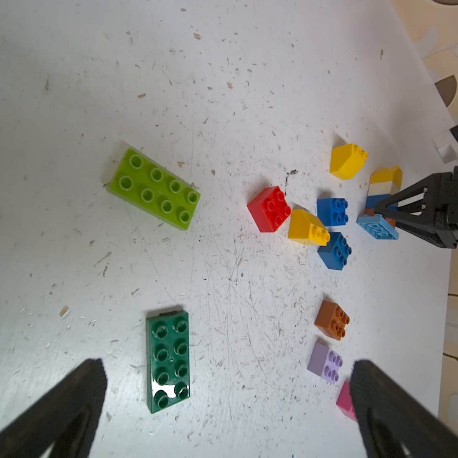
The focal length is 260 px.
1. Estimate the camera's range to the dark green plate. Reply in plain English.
Looks like 8 in.
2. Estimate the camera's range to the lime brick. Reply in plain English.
Looks like 7 in.
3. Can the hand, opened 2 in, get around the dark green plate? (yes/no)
yes
